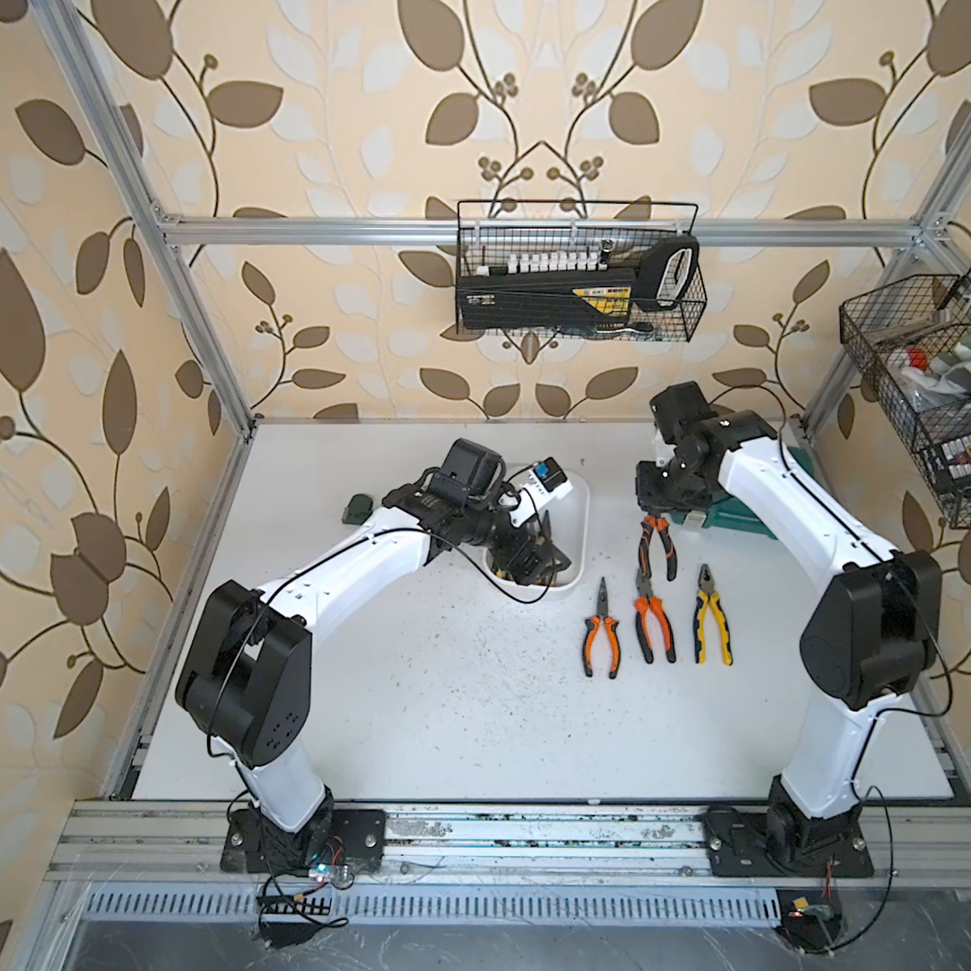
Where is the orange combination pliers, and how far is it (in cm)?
(646, 600), 96.2 cm
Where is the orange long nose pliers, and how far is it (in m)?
(593, 622), 0.937 m
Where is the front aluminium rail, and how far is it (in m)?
(114, 846), 0.764 m
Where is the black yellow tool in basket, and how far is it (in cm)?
(618, 286), 82.5 cm
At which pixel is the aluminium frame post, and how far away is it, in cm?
(65, 27), 72.6 cm
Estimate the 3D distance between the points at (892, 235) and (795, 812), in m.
0.853
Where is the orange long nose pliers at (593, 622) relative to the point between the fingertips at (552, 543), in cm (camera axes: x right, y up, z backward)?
7.5, -13.5, -9.8
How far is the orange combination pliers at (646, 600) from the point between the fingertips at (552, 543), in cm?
23.0
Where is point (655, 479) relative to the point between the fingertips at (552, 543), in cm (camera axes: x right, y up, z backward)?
14.0, 9.0, 1.8
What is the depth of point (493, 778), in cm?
81.0
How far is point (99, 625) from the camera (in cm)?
83.8
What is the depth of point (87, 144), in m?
0.809
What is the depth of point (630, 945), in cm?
69.3
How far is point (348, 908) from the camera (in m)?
0.713
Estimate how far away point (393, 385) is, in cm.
119.7
